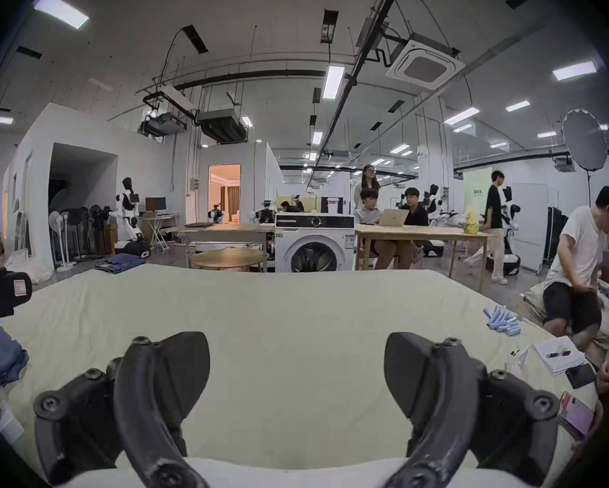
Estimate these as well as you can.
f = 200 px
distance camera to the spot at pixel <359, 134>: 822.2 centimeters
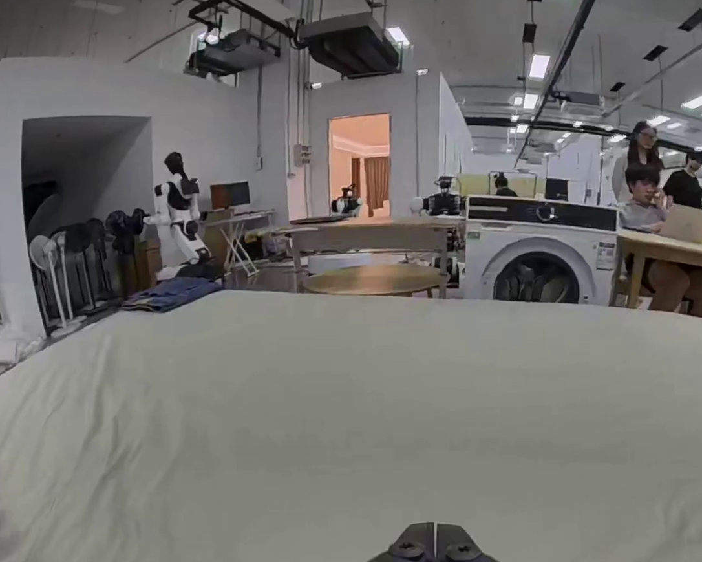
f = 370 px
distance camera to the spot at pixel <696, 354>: 49.0 centimeters
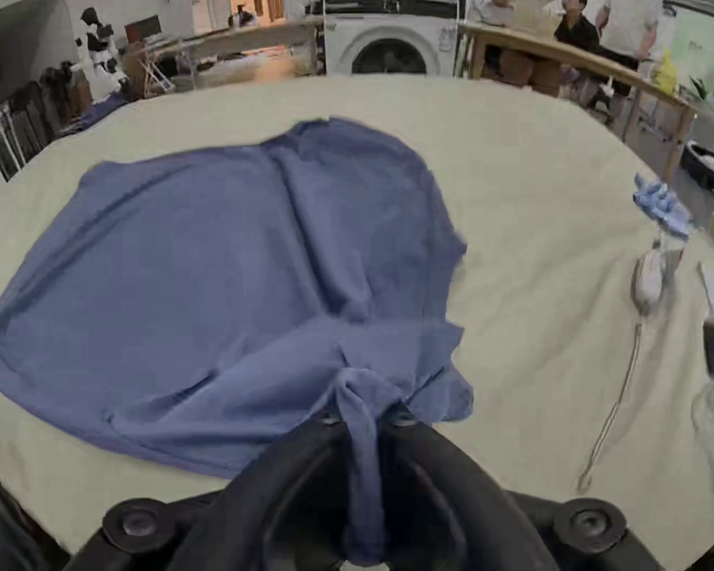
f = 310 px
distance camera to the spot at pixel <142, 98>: 268.8 centimeters
